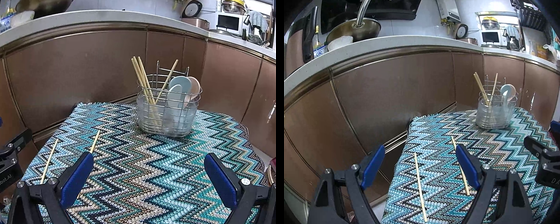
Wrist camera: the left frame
The actual distance between the spot at pixel (82, 131) and the zigzag tablecloth at pixel (146, 172) is close to 21 centimetres.
Of the pair the zigzag tablecloth at pixel (146, 172) and the spot at pixel (109, 86), the one farther out is the spot at pixel (109, 86).
In camera coordinates, the spot at pixel (260, 85) has a depth of 58 centimetres.
The spot at pixel (129, 83) lies at roughly 58 centimetres from the camera.
The depth of the spot at pixel (99, 124) is 37 centimetres.
Measured in 3D, the distance from the spot at pixel (129, 83) to the spot at pixel (260, 85) is 84 centimetres.
